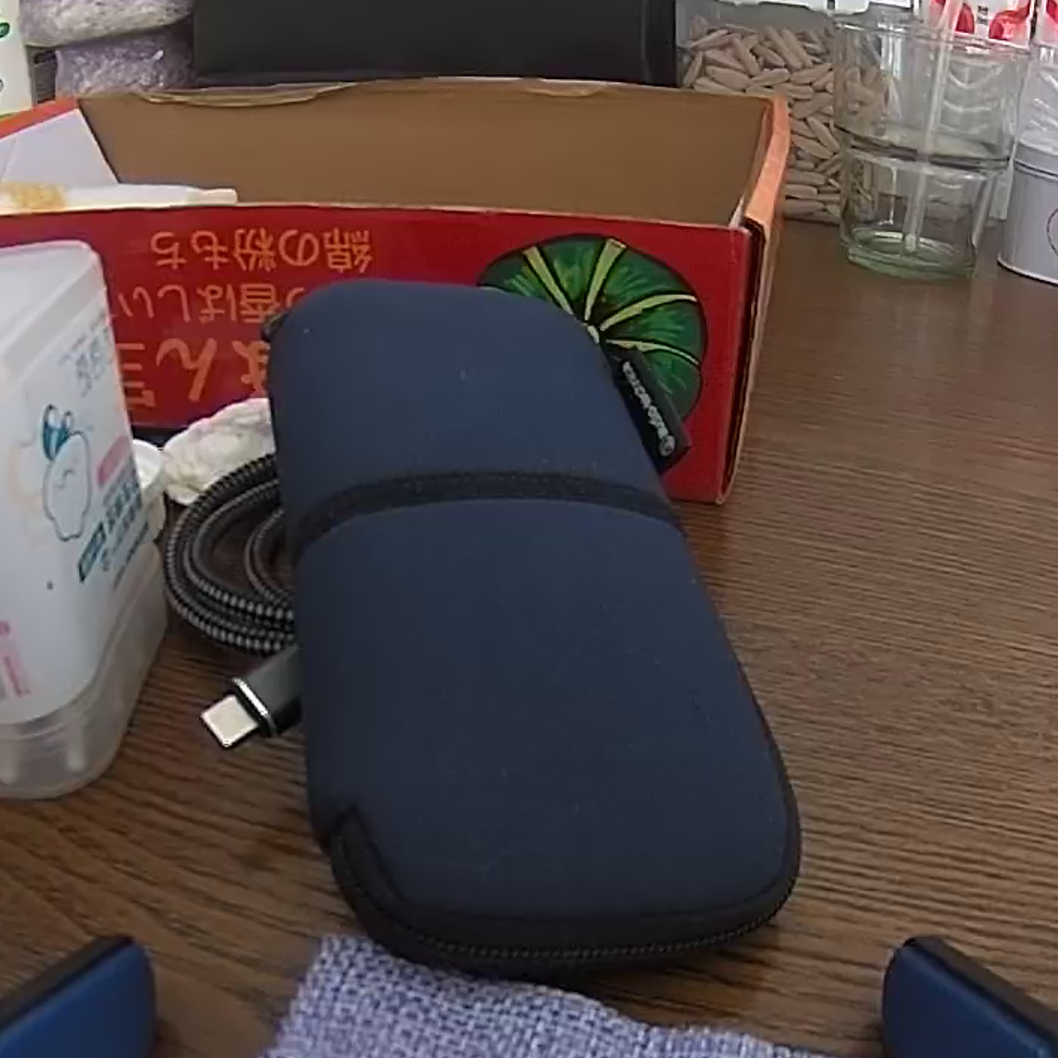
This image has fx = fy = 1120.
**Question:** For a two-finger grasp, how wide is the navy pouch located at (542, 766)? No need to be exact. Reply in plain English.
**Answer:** It's about 6 centimeters across.

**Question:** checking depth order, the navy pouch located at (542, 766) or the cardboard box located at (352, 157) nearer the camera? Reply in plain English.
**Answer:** It's the navy pouch.

